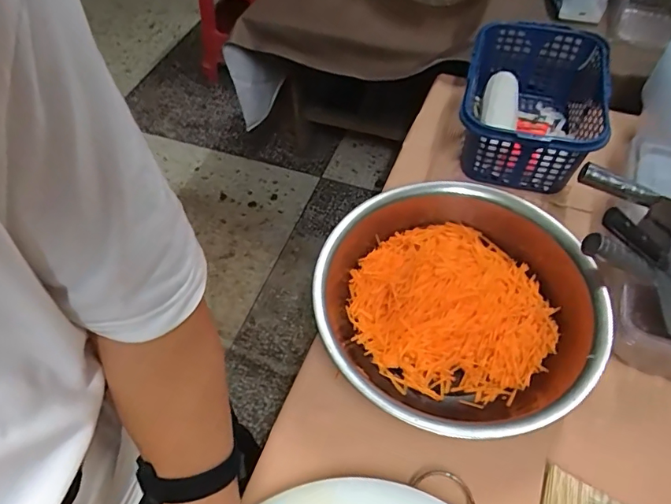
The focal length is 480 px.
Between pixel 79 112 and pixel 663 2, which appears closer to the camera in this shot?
pixel 79 112

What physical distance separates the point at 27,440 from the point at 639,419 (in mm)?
731

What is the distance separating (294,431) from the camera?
648mm

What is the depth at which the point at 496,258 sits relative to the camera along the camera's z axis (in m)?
0.728

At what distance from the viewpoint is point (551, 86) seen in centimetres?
98.3

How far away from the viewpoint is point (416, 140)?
0.986 m

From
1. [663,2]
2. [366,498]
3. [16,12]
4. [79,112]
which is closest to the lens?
[16,12]

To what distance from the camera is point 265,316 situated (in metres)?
1.481

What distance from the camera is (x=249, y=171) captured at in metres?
1.781

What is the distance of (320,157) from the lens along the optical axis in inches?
70.93

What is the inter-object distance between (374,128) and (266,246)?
0.532 metres

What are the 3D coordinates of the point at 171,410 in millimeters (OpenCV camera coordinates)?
(-120, 116, 353)

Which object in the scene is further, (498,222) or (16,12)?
(498,222)

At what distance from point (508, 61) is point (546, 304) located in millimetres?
545

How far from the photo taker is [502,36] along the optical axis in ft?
2.958

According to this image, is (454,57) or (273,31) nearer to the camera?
(454,57)

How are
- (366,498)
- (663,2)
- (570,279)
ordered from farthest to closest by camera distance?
1. (663,2)
2. (570,279)
3. (366,498)

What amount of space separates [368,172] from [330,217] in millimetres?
246

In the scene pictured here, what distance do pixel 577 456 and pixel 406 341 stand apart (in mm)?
258

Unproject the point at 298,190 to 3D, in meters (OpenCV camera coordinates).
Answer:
(-0.133, -0.216, 1.716)

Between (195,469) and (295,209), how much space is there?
1.363m

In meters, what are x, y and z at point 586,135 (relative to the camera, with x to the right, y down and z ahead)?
(0.442, -0.206, 0.853)

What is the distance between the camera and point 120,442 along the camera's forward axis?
0.402 m
